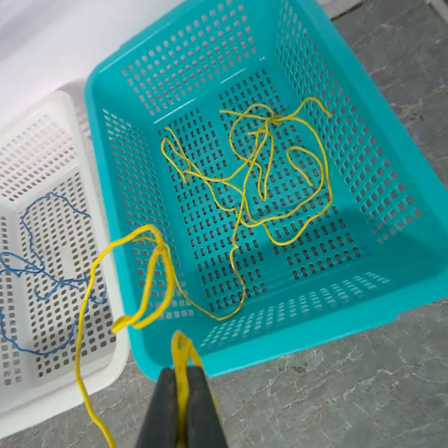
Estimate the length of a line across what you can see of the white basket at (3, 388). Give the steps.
Actual size: about 35.3 cm
Opposite edges: (21, 115), (21, 430)
Size in pixels = 430 - 115 = 315 px
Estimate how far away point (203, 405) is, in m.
0.075
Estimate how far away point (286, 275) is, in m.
0.328
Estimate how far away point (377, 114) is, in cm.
23.5
